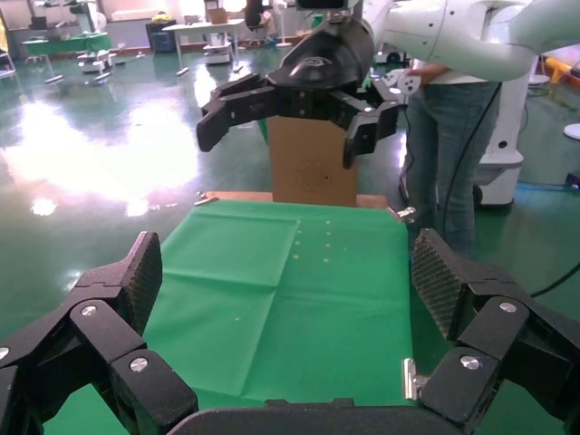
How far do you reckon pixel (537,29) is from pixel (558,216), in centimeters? 195.8
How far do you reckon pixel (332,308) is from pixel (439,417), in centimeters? 70.0
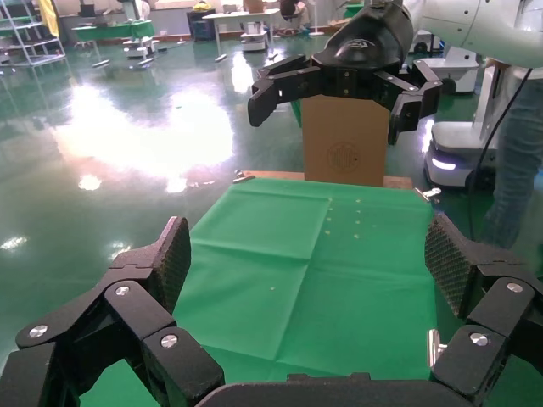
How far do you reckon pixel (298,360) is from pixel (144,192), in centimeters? 203.4
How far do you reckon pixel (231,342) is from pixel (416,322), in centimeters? 33.2
